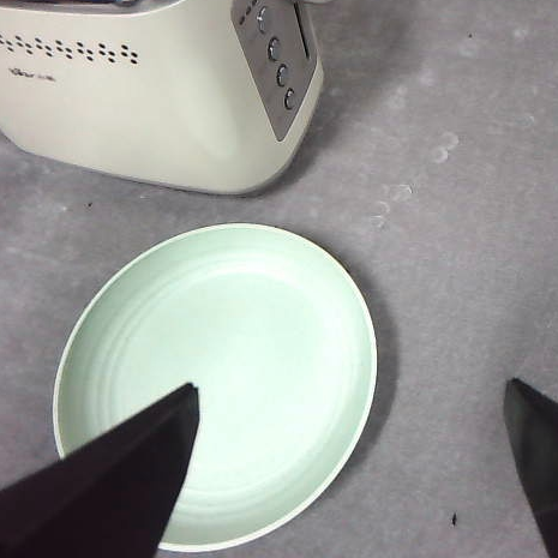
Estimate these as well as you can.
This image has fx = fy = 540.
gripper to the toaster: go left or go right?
left

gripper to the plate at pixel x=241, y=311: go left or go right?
left

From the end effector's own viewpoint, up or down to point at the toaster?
up

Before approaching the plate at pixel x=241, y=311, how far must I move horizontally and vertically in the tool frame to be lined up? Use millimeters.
75 left and 88 down

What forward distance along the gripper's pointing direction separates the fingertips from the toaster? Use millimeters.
213

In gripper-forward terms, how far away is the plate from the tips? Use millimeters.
228

